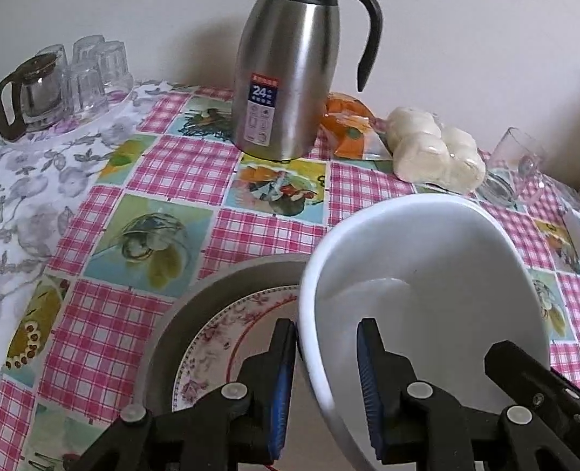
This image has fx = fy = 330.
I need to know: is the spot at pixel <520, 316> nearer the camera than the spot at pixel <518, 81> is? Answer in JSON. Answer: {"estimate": true}
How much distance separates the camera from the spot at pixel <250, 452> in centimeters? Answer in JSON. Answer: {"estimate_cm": 6.6}
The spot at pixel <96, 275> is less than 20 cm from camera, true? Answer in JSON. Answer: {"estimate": false}
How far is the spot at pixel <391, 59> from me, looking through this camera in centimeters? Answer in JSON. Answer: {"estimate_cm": 50.8}
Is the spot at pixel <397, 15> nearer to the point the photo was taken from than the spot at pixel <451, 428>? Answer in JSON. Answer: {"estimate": false}
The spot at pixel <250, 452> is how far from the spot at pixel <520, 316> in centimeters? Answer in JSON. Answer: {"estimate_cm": 13.2}
